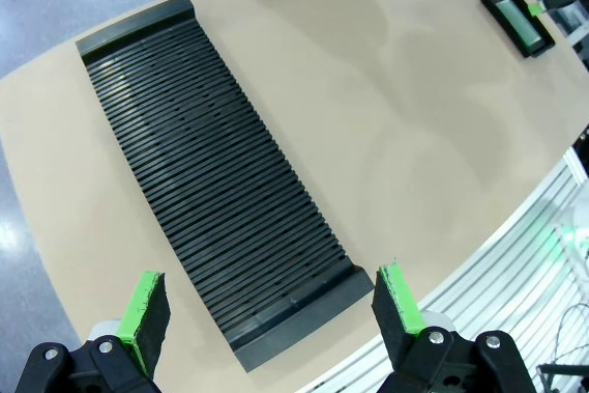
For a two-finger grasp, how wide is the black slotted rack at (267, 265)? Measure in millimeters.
174 mm.
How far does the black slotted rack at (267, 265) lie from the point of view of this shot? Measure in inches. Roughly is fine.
17 in.
